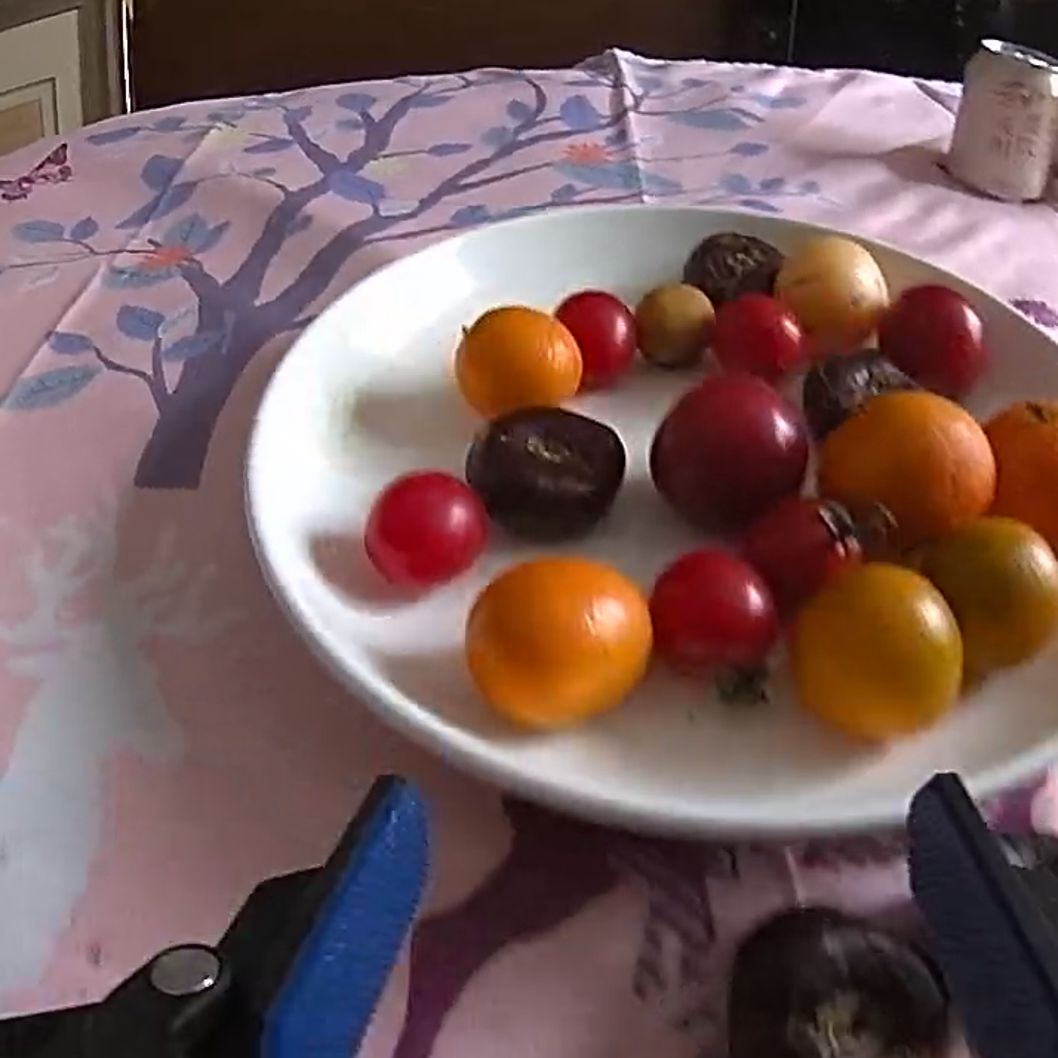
### Would the left arm have the shorter reach to the white plate at (x=362, y=402), if arms stood at the photo's left and right edges?
Yes

### Which side of the white plate at (x=362, y=402) would you tap to send it toward the middle of the picture, left or right?
Left

